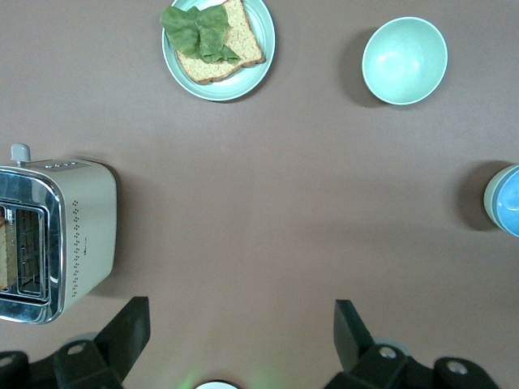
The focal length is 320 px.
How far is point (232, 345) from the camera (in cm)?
68.7
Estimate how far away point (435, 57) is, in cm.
51.6
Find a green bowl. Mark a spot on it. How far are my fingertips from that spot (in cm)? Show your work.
Where the fingertips would meet: pixel (242, 316), depth ≈ 16.4 cm
Green bowl: pixel (404, 58), depth ≈ 54.3 cm
Ahead = object depth - fingertip depth = 54.3 - 16.4 = 37.9 cm
Right of the fingertips ≈ 25.8 cm
Down from the fingertips ≈ -30.5 cm
Straight-line distance = √(ahead² + right² + down²) = √(37.9² + 25.8² + (-30.5)²) = 55.1 cm
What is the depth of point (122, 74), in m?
0.590
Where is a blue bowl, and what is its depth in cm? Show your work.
Pixel: (501, 192)
Edge pixels: (501, 170), (501, 228)
Size in the image = 228 - 170 = 58 px
True size ≈ 10.3 cm
Depth = focal length × true size / size in the image = 320 × 10.3 / 58 = 56.8 cm
